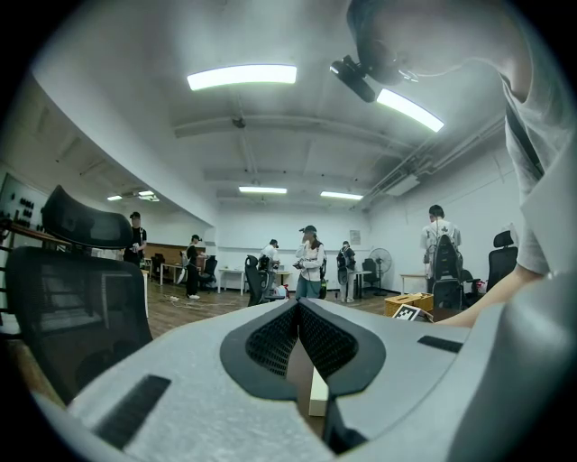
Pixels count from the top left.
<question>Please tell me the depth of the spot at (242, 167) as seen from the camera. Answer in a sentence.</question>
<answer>Relative to the camera, the spot at (242, 167) sits at a depth of 3.42m.</answer>
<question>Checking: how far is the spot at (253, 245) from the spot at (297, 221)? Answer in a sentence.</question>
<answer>A string stretched from the spot at (253, 245) to the spot at (297, 221) would measure 1.76m.</answer>
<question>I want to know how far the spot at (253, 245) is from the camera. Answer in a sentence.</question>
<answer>The camera's distance to the spot at (253, 245) comes out to 4.53m.</answer>
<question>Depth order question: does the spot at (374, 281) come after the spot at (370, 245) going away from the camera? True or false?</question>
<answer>false</answer>
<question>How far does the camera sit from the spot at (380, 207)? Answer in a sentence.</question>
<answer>The distance between the lens and the spot at (380, 207) is 4.47m.</answer>
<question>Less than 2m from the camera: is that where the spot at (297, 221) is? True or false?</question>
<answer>false</answer>
